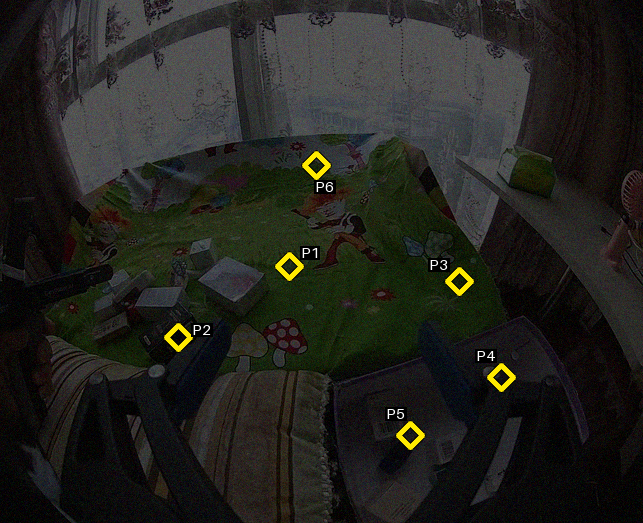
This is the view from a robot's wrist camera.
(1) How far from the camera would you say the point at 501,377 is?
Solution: 62 millimetres
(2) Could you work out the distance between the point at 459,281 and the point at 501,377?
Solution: 318 millimetres
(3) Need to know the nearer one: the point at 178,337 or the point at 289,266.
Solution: the point at 178,337
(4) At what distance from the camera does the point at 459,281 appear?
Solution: 343 millimetres
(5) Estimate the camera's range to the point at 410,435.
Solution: 250 millimetres
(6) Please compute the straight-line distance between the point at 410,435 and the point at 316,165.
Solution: 629 millimetres
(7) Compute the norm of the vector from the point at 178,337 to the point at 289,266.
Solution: 212 millimetres
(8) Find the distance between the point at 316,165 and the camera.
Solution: 637 millimetres
